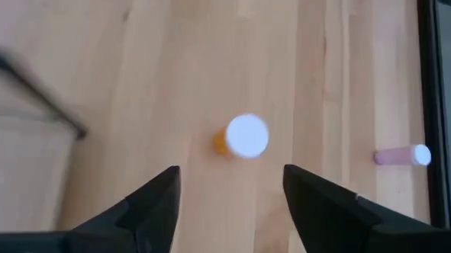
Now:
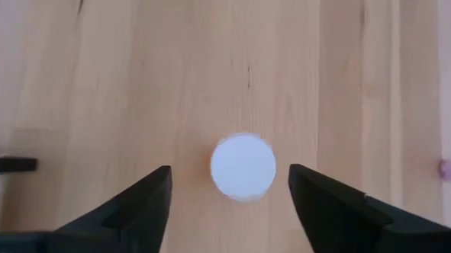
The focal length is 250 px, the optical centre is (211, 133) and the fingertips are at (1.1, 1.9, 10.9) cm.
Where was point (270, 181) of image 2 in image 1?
[263, 149]
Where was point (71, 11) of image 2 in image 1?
[119, 20]
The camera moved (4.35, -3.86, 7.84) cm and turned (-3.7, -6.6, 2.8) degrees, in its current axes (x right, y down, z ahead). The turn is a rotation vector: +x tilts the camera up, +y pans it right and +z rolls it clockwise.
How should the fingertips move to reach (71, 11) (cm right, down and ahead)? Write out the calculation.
In image 1: (119, 20)
Lens distortion: small
Without the rotation = (119, 20) rotated by (3.7, 6.6, -2.8) degrees = (143, 9)
Shift in x = 143 - 71 = 72 px
Pixels from centre = 143 - 211 = -68 px
Depth = (focal length * move right - pixels from centre * move ahead) / shift = (250 * 4.35 - (-68) * 7.84) / 72 = (1087.5 - (-533.12)) / 72 = 1620.62 / 72 = 22.5 cm
Right of the camera: about -12.8 cm
Down from the camera: about -11.2 cm
From the fingertips = (right, down, depth) - fingertips = (-12.8, -11.2, 22.5) - (1.1, 1.9, 10.9) = (-13.9, -13.1, 11.6) cm
Is that point where the fingertips would close? no
